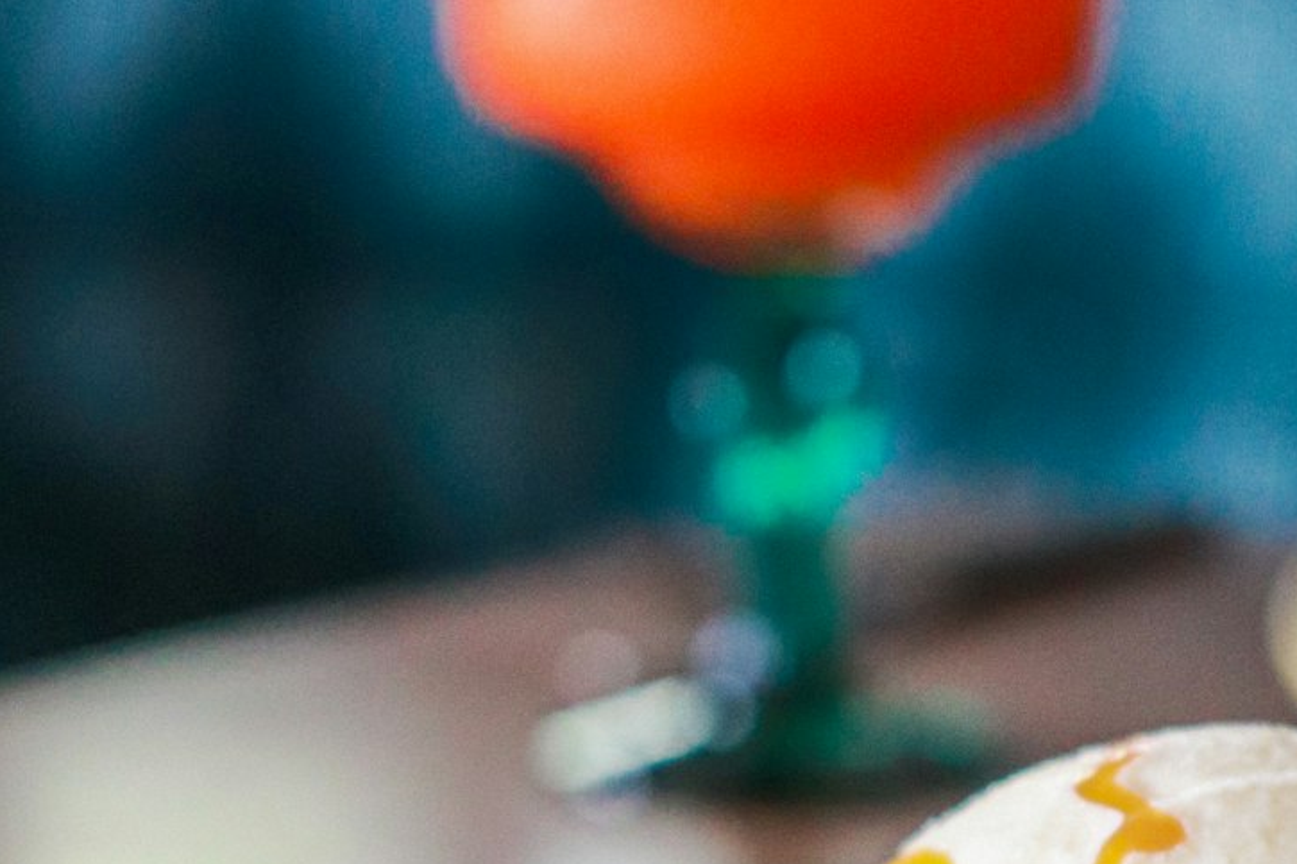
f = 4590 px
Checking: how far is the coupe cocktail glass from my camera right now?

61 cm

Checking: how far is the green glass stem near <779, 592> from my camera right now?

64 cm

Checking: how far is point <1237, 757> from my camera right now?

37 cm

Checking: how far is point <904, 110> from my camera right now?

61 cm

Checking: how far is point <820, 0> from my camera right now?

60 cm

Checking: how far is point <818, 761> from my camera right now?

62 cm

